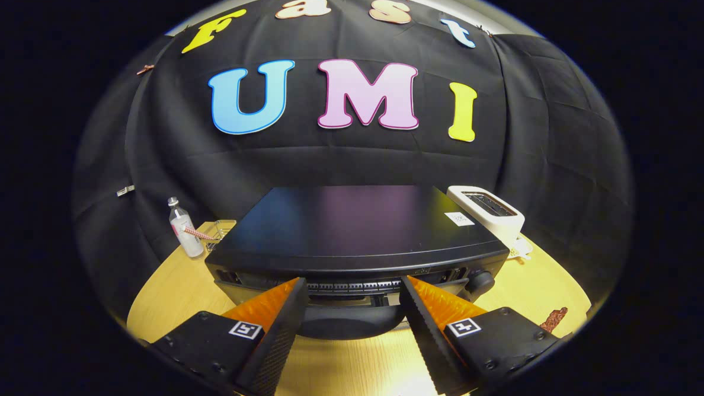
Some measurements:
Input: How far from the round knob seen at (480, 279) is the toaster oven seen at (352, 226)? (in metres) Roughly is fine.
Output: About 0.16 m
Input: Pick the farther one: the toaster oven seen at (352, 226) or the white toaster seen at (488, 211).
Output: The white toaster
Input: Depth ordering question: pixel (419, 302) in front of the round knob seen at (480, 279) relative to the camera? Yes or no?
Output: Yes
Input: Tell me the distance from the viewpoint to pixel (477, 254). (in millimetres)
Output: About 157 mm
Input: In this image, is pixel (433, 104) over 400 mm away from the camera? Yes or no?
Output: Yes
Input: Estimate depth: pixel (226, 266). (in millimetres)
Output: About 141 mm
